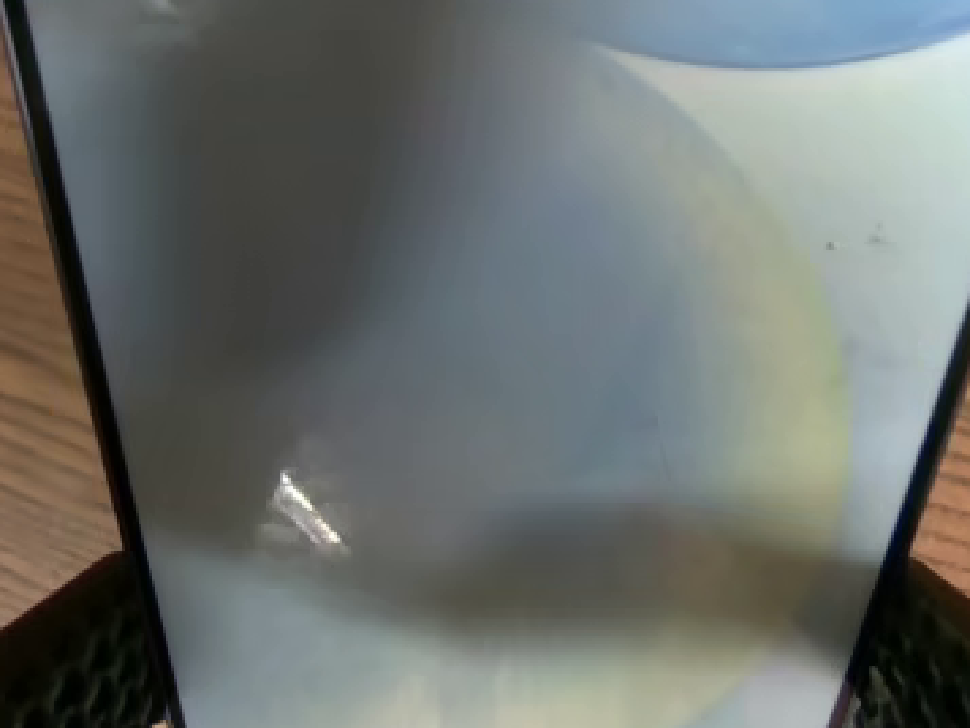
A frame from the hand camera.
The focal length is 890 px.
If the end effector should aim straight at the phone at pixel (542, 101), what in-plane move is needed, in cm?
right by 0.5, up by 5.8

